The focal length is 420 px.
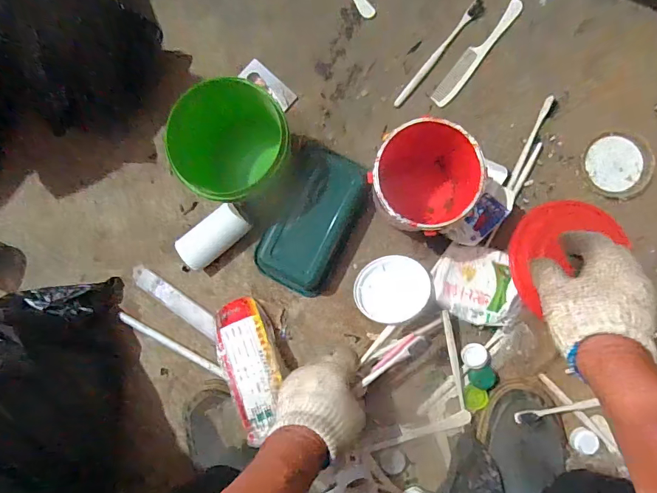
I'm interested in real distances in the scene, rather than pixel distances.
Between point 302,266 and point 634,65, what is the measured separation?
19.78 inches

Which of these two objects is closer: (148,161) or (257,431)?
(257,431)

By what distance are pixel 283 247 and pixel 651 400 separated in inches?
15.02

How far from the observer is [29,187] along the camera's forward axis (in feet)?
1.846

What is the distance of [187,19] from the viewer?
1.762 feet

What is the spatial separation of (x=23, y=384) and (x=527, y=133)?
2.101 ft

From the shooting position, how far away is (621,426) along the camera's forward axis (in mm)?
295

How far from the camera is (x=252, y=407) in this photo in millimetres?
489

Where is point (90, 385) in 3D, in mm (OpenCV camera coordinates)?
(-282, 165, 492)

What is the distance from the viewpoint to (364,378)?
0.490 metres

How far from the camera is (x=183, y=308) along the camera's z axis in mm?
552

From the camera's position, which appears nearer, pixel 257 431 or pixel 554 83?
pixel 257 431

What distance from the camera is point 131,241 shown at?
0.559 metres

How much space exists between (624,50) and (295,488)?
639 mm

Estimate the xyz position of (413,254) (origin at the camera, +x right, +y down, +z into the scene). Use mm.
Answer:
(111, 10, 542)

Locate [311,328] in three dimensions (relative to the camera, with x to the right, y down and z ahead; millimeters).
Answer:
(-22, 108, 548)

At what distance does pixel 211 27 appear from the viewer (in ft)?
1.770

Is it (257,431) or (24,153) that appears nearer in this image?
(257,431)

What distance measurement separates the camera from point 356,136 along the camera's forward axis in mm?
546

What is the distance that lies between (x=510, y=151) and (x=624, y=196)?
6.08 inches

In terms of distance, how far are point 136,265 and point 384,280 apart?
33.4 cm
